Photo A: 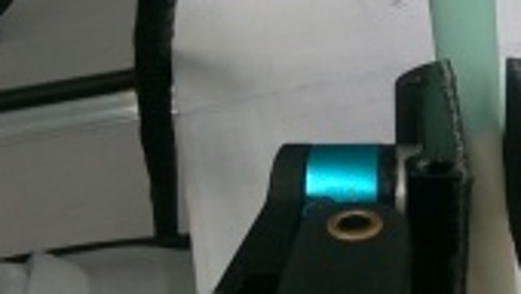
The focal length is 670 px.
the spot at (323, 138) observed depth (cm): 33.8
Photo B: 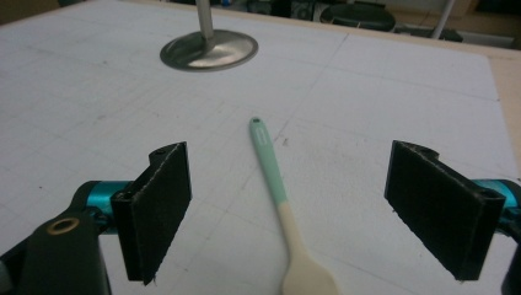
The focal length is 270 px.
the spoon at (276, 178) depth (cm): 21.6
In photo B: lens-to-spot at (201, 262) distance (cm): 16.9
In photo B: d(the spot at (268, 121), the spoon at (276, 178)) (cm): 7.8
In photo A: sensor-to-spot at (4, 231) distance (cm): 129.8
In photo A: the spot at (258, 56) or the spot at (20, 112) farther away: spot at (20, 112)
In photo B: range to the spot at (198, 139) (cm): 25.5
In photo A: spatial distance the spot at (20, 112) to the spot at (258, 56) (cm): 126.3
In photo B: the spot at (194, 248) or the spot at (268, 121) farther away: spot at (268, 121)
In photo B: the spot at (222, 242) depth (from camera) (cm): 17.8
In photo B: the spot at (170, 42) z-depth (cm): 42.4
